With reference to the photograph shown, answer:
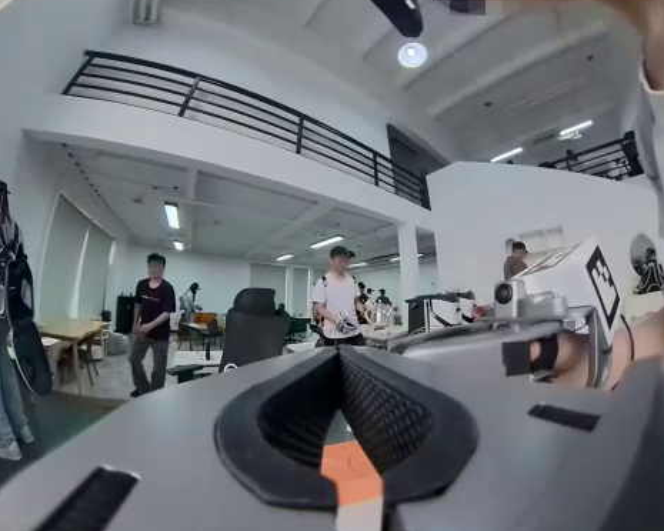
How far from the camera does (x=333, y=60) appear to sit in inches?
129.18

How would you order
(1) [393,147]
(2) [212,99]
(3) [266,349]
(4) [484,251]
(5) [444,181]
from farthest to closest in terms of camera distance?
(1) [393,147]
(5) [444,181]
(4) [484,251]
(2) [212,99]
(3) [266,349]

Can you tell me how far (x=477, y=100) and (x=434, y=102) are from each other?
1.200m

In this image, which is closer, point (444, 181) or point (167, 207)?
point (167, 207)

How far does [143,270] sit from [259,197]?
183.12 inches

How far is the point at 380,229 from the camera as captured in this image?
4912 mm

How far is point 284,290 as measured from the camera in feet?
21.271

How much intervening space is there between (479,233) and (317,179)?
3131 millimetres

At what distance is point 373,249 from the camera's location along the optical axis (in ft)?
20.333

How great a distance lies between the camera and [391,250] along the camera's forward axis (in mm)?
6304

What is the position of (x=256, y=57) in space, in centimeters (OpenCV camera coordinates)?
(-123.9, -327.7, 245.1)

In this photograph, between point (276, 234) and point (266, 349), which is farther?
point (276, 234)

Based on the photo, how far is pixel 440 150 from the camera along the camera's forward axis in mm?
5320

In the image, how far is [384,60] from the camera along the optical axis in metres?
3.651

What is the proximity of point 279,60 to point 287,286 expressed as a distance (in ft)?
18.188

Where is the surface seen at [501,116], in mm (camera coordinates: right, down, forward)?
(4967, -4291, 4401)

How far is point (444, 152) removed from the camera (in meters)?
5.460

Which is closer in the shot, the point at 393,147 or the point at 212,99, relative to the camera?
the point at 212,99

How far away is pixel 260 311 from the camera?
143.6cm

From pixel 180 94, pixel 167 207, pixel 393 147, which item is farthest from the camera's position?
pixel 393 147

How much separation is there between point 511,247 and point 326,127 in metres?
3.587

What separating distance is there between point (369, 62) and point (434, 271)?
592.7 cm

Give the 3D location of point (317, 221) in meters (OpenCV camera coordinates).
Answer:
(-0.309, -0.934, 4.536)
